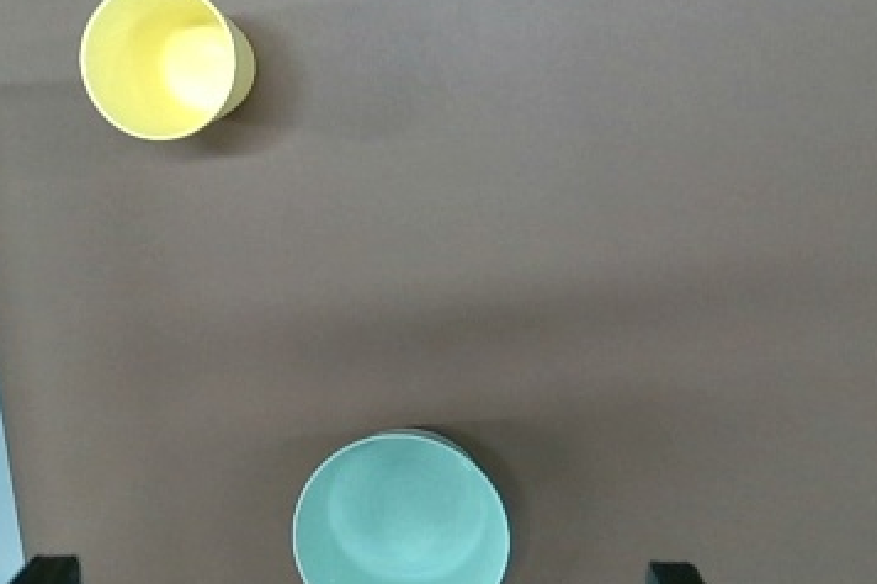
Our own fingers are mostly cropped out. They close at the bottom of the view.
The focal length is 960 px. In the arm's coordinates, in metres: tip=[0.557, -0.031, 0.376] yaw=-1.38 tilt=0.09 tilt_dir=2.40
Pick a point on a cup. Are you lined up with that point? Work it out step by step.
Cup: at (163, 62)
Where the gripper would land: (460, 227)
Error right in the image ≈ -0.165 m
Error up in the image ≈ 0.097 m
Image right, in the arm's axes = (cos(yaw), sin(yaw)) = (cos(-1.38), sin(-1.38)) = (0.190, -0.982)
Image up, in the arm's axes = (-sin(yaw), cos(yaw)) = (0.982, 0.190)
Move = error right · image right + error up · image up = -0.165 · (0.190, -0.982) + 0.097 · (0.982, 0.190) = (0.064, 0.180) m
New position = tip + move = (0.557, -0.031) + (0.064, 0.180) = (0.621, 0.149) m
Length of the move = √(0.064² + 0.180²) = 0.191 m
Lined up (within 0.02 m)? 0.191 ≥ 0.02, so no
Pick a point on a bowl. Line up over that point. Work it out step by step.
Bowl: at (402, 538)
Where the gripper would land: (460, 227)
Error right in the image ≈ -0.037 m
Error up in the image ≈ -0.186 m
Image right, in the arm's axes = (cos(yaw), sin(yaw)) = (cos(-1.38), sin(-1.38)) = (0.190, -0.982)
Image up, in the arm's axes = (-sin(yaw), cos(yaw)) = (0.982, 0.190)
Move = error right · image right + error up · image up = -0.037 · (0.190, -0.982) + (-0.186) · (0.982, 0.190) = (-0.190, 0.001) m
New position = tip + move = (0.557, -0.031) + (-0.190, 0.001) = (0.367, -0.030) m
Length of the move = √((-0.190)² + 0.001²) = 0.190 m
Lined up before the move (within 0.02 m)? 0.190 ≥ 0.02, so no
